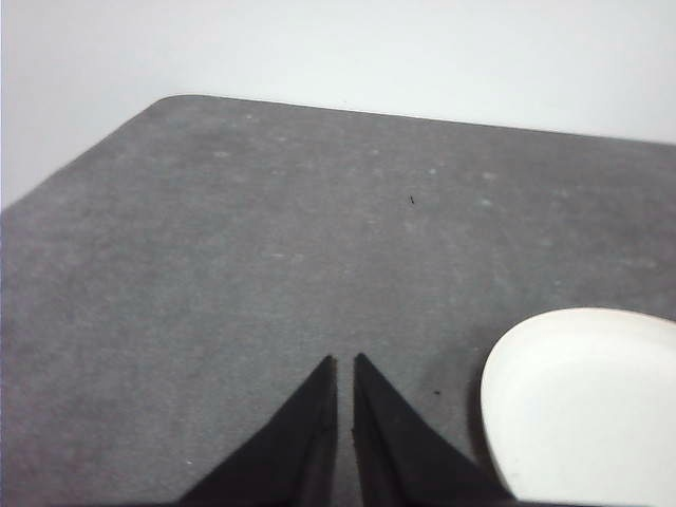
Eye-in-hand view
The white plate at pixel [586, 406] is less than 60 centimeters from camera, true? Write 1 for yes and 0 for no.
1
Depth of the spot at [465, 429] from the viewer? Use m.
Around 0.258 meters.
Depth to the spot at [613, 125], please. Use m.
Around 0.723 meters.
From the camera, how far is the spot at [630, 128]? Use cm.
Around 72.5 centimeters.
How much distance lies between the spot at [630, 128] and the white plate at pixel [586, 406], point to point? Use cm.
Around 60.1 centimeters.
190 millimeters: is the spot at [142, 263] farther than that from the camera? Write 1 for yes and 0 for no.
1
